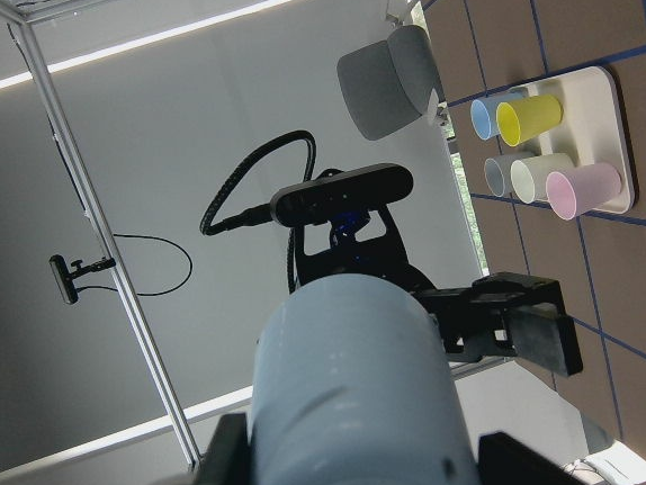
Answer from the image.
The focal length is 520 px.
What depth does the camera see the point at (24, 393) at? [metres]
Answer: 2.51 m
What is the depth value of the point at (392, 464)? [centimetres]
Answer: 11 cm
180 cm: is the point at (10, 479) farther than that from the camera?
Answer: Yep
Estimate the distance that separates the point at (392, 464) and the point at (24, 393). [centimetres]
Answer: 288 cm
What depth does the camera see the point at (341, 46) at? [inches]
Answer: 92 in
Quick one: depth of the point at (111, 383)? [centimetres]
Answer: 252 cm
